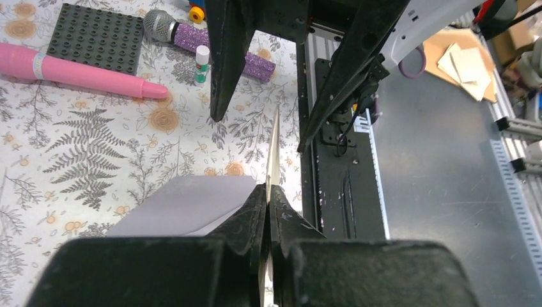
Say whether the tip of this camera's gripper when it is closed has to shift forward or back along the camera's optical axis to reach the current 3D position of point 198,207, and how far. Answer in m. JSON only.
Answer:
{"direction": "forward", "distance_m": 0.255}

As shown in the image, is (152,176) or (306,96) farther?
(306,96)

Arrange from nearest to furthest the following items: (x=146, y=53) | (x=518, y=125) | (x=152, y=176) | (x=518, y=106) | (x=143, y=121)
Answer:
(x=152, y=176)
(x=143, y=121)
(x=146, y=53)
(x=518, y=125)
(x=518, y=106)

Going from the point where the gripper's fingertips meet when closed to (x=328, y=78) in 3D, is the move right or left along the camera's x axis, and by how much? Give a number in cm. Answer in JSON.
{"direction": "right", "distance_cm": 3.4}

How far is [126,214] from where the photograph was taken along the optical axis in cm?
37.4

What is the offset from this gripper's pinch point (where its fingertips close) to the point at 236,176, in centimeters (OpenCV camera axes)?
(-5.5, 1.3, 29.1)

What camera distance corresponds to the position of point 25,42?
42.6 centimetres

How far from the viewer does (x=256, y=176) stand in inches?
17.79

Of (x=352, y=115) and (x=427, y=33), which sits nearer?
(x=427, y=33)

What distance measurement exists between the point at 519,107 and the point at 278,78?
8.789 feet

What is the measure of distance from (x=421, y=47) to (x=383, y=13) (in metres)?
0.702

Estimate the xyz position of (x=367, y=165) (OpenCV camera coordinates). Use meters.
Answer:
(0.179, 0.018, 0.518)

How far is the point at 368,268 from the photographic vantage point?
0.103 ft

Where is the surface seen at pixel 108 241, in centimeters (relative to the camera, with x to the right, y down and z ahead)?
(-2.0, 1.0, 3.4)

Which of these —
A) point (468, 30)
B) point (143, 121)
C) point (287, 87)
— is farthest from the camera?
point (468, 30)

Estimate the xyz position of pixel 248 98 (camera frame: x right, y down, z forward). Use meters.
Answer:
(-0.044, -0.107, 0.505)

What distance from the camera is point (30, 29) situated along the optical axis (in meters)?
0.435

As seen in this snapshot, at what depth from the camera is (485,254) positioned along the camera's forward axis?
52.1 centimetres

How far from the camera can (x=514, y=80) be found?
229.6cm

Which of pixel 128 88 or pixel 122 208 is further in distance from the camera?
pixel 128 88

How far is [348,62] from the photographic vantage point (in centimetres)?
14.5

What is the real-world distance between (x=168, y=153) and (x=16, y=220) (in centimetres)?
19.7

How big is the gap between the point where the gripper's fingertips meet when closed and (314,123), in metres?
0.051

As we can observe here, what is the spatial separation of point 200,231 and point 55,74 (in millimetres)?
307

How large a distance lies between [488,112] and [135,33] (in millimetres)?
830

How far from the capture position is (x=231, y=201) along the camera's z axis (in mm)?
421

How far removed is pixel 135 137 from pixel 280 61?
31.5cm
